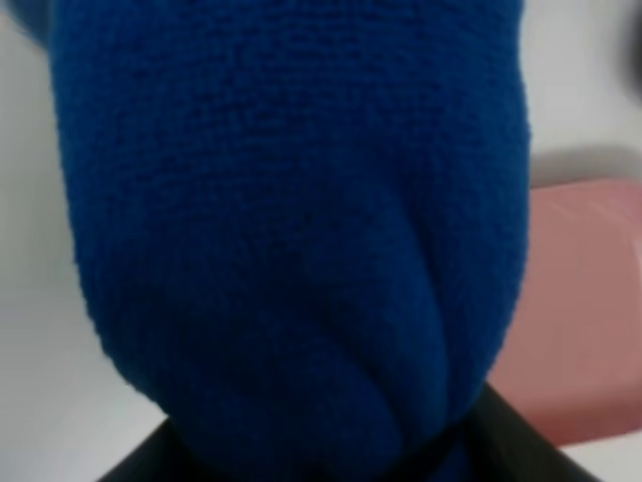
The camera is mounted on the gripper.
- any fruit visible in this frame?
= no, none visible
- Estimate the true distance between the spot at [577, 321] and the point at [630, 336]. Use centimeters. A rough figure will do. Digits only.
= 3
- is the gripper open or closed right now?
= closed around something
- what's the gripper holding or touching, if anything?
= It looks to be gripping a blue, towel-like cloth.
